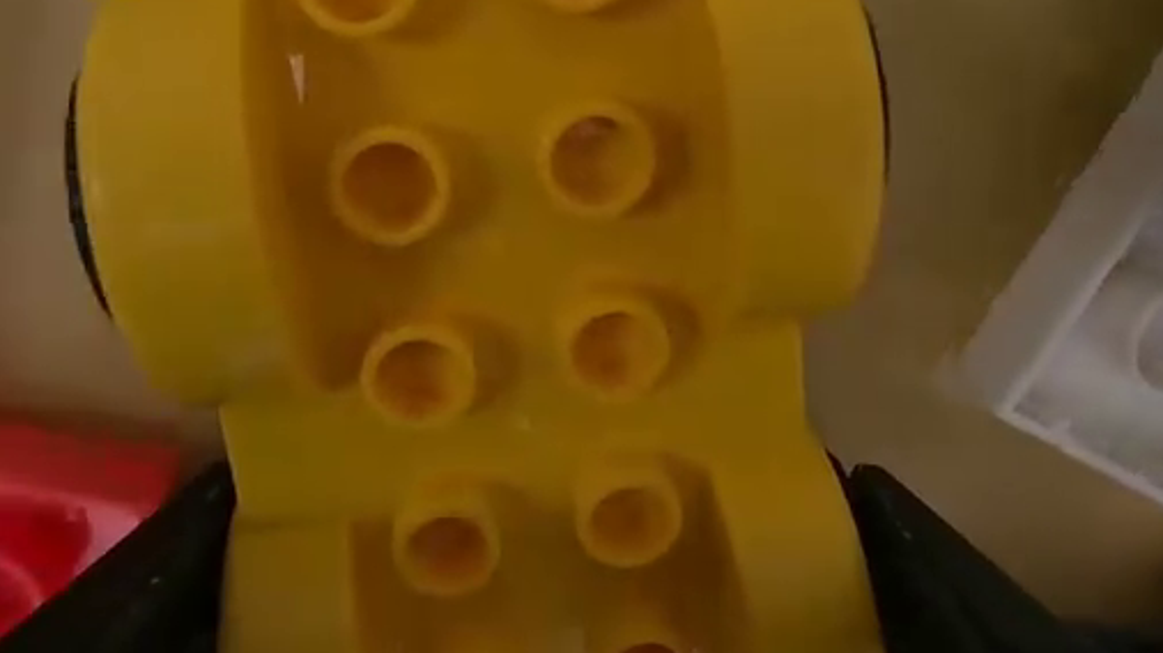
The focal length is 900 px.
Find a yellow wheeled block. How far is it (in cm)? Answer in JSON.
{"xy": [481, 162], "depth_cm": 6.4}
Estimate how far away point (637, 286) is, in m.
0.067
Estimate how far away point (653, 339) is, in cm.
6.5
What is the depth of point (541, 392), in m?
0.069
